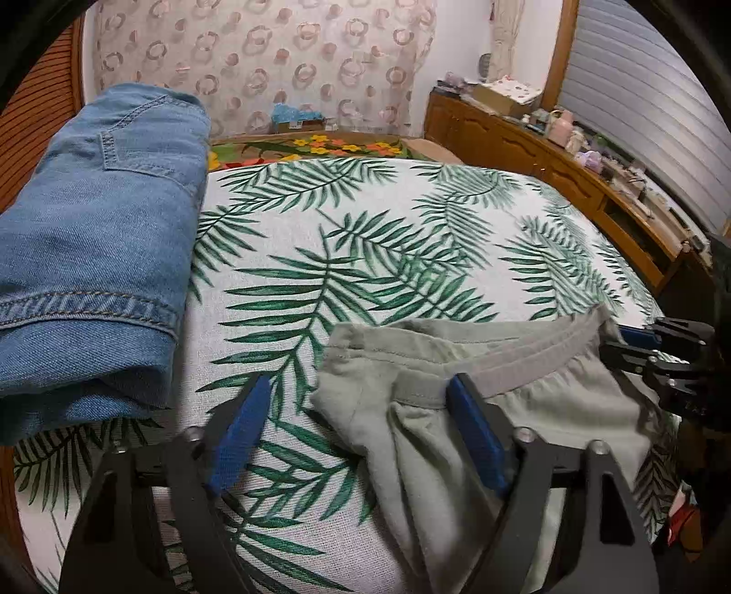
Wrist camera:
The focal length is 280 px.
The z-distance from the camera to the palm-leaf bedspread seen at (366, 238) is 0.194 m.
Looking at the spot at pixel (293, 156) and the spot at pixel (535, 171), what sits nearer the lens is the spot at pixel (293, 156).
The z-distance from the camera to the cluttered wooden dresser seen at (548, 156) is 1.046 m.
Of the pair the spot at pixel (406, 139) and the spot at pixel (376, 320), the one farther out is the spot at pixel (406, 139).
